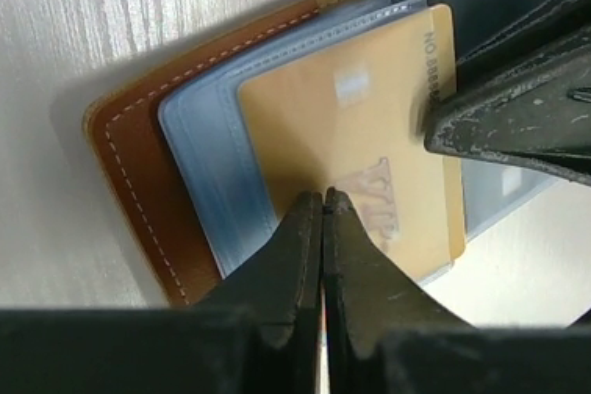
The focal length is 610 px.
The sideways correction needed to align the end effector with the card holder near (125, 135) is 4 centimetres to the left.
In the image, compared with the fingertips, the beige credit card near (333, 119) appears higher.
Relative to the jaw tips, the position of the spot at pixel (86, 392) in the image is lower.
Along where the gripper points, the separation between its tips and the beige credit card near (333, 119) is 1 centimetre.
